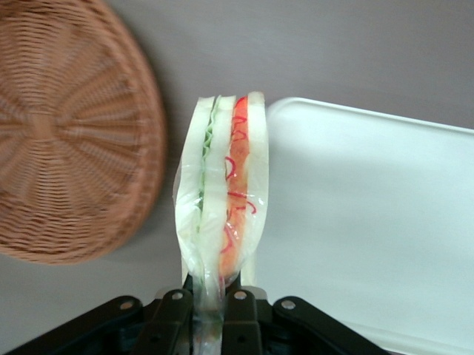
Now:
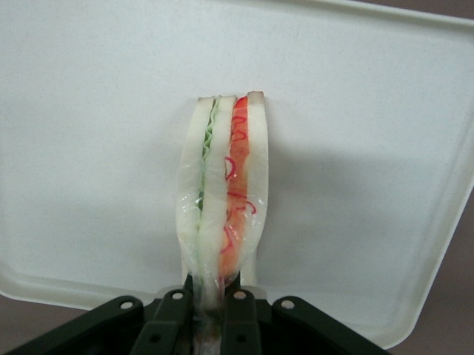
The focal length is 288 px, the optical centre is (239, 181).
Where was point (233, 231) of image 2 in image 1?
moved
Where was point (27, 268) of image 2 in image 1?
hidden
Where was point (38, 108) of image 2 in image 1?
[297, 190]
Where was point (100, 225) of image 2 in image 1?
[318, 270]
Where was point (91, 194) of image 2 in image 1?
[318, 248]
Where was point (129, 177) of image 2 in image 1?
[350, 239]
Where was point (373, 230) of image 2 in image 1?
out of view
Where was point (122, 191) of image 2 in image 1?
[342, 248]
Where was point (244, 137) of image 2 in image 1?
moved
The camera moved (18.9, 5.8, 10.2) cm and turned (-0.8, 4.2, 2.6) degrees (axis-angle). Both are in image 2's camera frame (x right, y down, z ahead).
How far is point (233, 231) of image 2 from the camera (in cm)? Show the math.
In image 1: it moved, so can't triangulate
Estimated depth ~ 13.3 cm
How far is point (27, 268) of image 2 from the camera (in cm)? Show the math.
In image 1: hidden, so can't triangulate
Estimated depth ~ 25.5 cm
